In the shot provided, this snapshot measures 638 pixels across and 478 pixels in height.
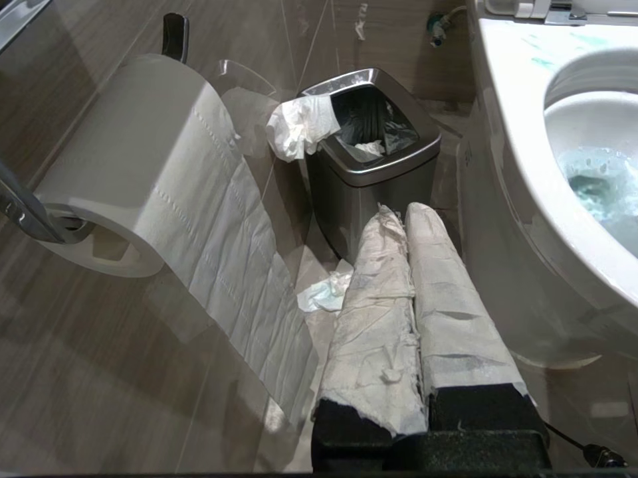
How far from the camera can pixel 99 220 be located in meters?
0.20

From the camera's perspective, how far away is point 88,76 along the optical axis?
29.5cm

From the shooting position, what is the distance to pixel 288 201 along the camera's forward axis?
0.79 m

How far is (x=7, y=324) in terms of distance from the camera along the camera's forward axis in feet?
0.84

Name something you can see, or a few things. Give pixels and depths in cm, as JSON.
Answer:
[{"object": "bowl", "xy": [520, 153], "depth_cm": 46.7}, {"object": "toilet roll", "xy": [135, 166], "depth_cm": 22.1}]

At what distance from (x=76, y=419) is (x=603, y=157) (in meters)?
0.72

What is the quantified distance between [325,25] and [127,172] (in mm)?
854

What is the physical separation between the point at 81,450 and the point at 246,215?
0.21 metres

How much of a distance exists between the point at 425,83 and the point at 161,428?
1.01 meters

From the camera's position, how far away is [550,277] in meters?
0.44

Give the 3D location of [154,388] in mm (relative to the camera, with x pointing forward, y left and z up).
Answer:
(409, 149, -137)

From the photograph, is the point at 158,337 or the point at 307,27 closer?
the point at 158,337

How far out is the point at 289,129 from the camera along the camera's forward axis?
0.67 meters

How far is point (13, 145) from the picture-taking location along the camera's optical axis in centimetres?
25.2

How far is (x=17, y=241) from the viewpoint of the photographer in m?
0.26

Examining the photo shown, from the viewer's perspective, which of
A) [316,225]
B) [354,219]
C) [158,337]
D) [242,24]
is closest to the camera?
[158,337]

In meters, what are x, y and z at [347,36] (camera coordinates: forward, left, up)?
(1.064, -0.073, 0.495)

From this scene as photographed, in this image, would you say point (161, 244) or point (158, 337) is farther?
point (158, 337)
